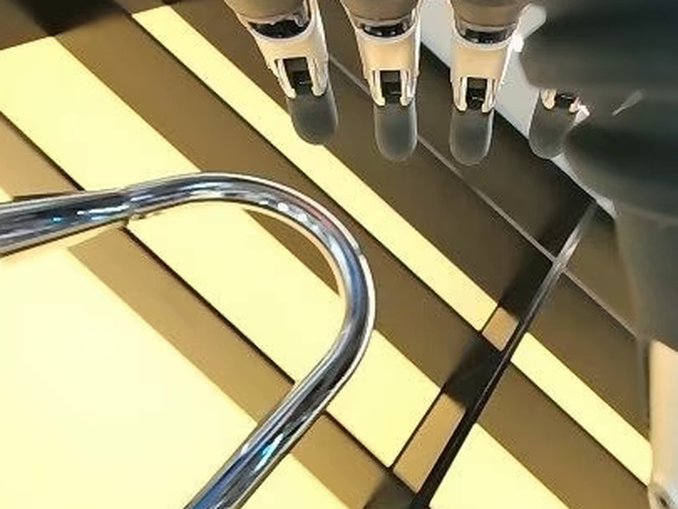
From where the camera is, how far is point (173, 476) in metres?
0.539

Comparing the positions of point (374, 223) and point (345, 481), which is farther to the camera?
point (374, 223)

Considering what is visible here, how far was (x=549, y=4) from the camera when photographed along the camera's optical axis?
0.058 meters

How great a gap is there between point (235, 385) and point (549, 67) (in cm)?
53.0

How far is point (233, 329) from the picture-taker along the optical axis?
0.489 m

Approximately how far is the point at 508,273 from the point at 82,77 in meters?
0.623

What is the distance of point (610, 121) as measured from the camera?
0.059m

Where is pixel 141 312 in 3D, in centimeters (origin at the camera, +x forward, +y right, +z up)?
(58.4, -20.0, -6.0)

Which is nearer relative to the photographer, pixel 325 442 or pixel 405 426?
pixel 325 442

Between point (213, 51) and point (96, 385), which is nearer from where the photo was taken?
point (96, 385)

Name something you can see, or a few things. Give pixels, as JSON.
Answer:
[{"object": "faucet", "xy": [302, 402]}]

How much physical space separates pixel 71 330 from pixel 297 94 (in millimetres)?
490

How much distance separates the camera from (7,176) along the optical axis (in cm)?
58.1

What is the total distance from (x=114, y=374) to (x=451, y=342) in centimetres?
35.6

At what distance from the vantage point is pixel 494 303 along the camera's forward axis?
2.566 feet

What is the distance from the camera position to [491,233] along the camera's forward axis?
73.6 cm

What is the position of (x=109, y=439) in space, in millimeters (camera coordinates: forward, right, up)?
(537, -212, -174)

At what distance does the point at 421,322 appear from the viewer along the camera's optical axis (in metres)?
0.624
